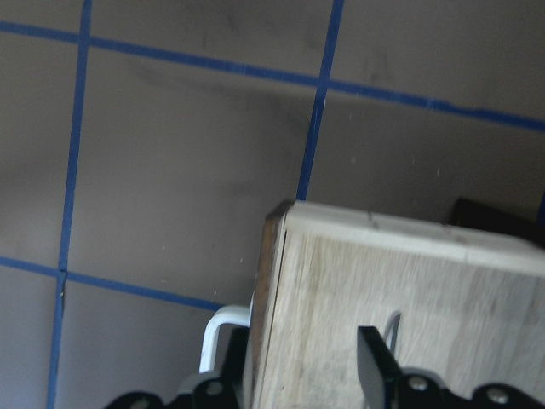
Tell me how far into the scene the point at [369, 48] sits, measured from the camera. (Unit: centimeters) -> roughly 37.6 centimeters
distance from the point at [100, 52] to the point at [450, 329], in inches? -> roughly 15.7 inches
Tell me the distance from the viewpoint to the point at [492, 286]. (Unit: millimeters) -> roughly 277 millimeters
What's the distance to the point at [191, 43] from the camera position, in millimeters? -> roughly 385 millimeters
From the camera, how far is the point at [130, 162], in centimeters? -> roughly 40.7 centimeters
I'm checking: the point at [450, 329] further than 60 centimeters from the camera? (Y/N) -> N
